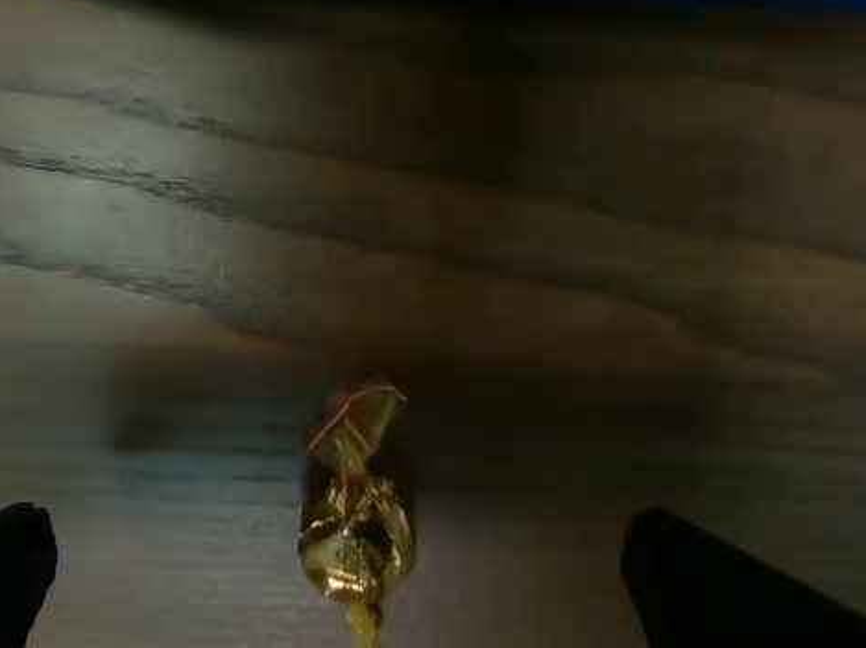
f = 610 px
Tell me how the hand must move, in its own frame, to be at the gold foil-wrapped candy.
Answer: 1 mm to the right, 12 mm down and 3 mm forward in the hand's frame.
